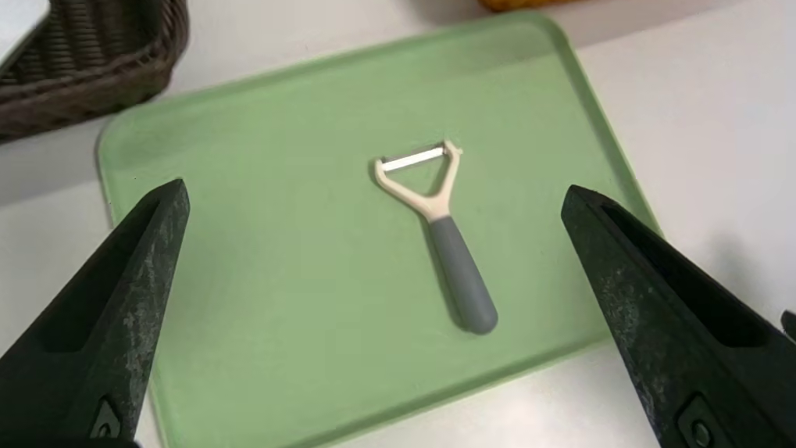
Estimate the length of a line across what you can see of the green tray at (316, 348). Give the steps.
Actual size: about 27.3 cm
Edges: (335, 57), (428, 407)
Size in the image = sqrt((428 - 335)^2 + (407 - 57)^2) = 362 px
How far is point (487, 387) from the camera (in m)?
0.350
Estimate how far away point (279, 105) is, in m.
0.395
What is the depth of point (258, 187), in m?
0.377
